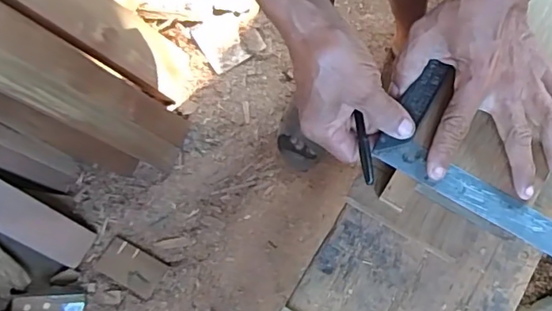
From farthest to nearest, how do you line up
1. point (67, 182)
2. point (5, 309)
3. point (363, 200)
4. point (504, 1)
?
point (67, 182) → point (5, 309) → point (363, 200) → point (504, 1)

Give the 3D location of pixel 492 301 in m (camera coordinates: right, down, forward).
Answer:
(0.200, 0.134, 0.454)

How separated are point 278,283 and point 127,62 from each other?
52.4cm

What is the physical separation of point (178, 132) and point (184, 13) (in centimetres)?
28.5

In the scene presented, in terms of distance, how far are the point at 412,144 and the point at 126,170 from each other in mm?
850

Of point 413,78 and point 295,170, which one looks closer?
point 413,78

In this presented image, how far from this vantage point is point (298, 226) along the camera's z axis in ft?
3.522

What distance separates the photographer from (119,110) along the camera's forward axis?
1019mm

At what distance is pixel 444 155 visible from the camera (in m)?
0.411

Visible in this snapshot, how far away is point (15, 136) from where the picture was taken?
3.371 feet

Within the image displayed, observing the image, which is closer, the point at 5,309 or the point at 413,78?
the point at 413,78

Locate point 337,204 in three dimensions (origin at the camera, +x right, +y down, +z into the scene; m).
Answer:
(0.133, 0.102, 1.074)

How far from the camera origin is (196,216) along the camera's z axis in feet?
3.641

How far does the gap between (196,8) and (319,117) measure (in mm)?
906

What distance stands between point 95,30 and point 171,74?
0.210 metres

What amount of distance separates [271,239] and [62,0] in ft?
1.913

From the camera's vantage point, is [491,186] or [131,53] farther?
[131,53]

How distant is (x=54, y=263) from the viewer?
42.84 inches

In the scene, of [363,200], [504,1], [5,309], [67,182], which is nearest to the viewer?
[504,1]

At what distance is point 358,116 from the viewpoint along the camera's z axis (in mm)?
432

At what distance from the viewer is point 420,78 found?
0.436 metres

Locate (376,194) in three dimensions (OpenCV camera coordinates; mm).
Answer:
(92, 35, 457)

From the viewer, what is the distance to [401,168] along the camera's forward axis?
1.400ft
